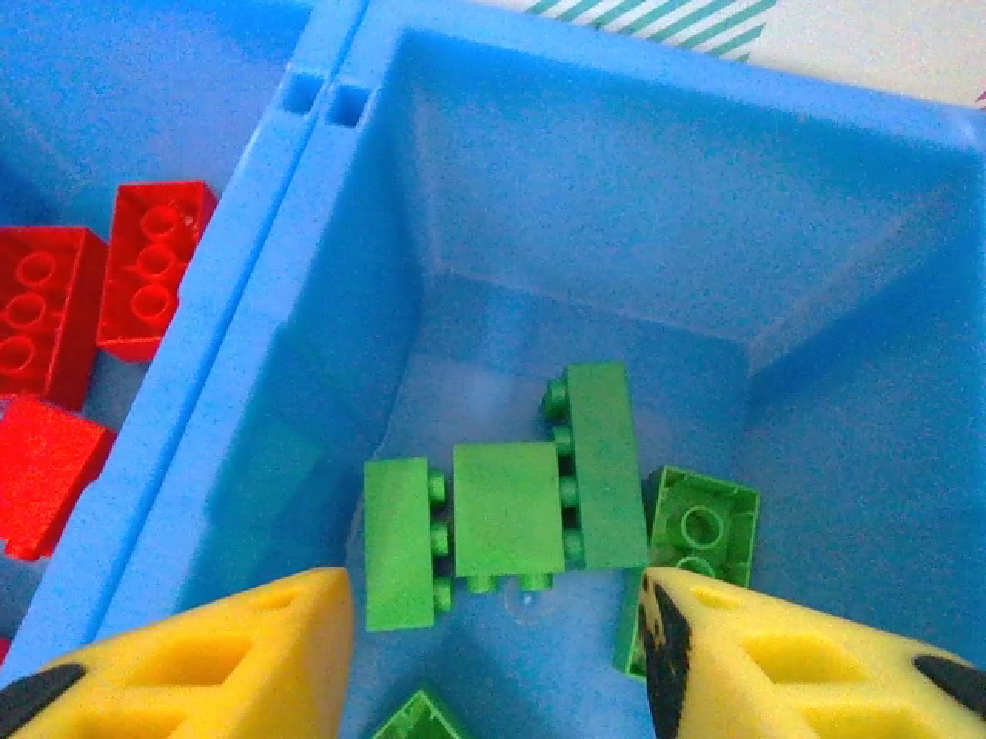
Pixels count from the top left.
Input: Between the green lego at <587, 404> and the blue bin at <521, 196>, which sits farther from the robot's fingertips?
(1) the blue bin
(2) the green lego
Output: 1
Input: The blue bin at <521, 196> is the goal: which vertical direction on screen gets the green brick at <509, 493> there?
(1) up
(2) down
Output: 1
Input: gripper goes 11 cm forward, fingertips past the green brick at <509, 493>?
(1) No
(2) Yes
Output: 2
